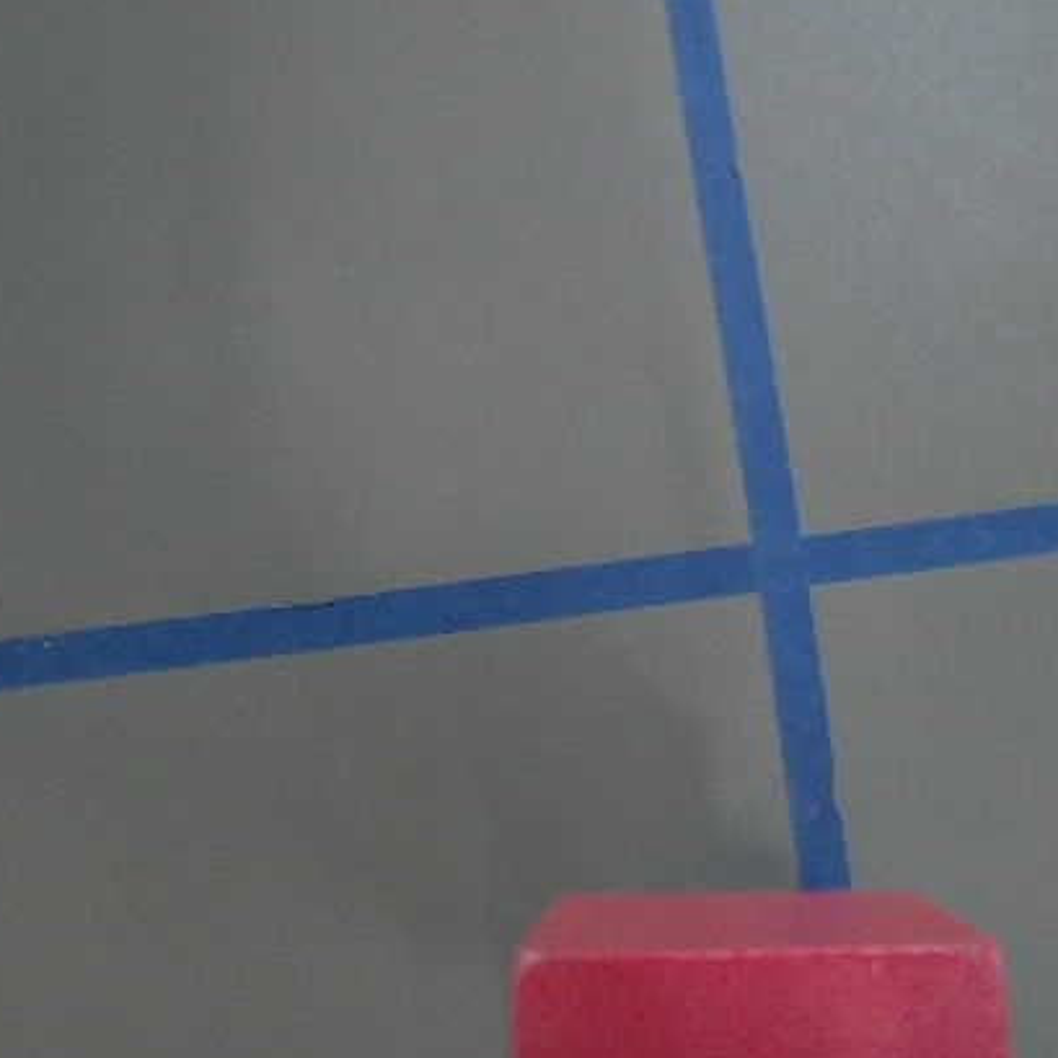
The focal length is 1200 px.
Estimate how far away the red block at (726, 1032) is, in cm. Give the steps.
Actual span ≈ 5.8 cm
Opposite edges: (516, 1032), (1007, 1032)
Apparent span = 1007 - 516 = 491 px
Depth = focal length × actual span / apparent span = 1200 × 5.8 / 491 = 14.2 cm
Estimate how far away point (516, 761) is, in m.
0.238
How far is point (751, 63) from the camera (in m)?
0.253
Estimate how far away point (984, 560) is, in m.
0.241
